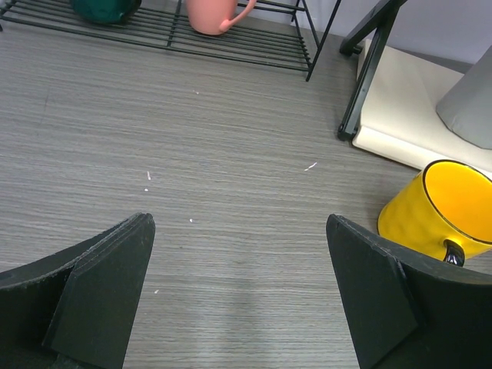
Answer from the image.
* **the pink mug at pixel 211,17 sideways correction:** Left 4.4 cm.
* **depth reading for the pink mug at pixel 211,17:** 42.8 cm.
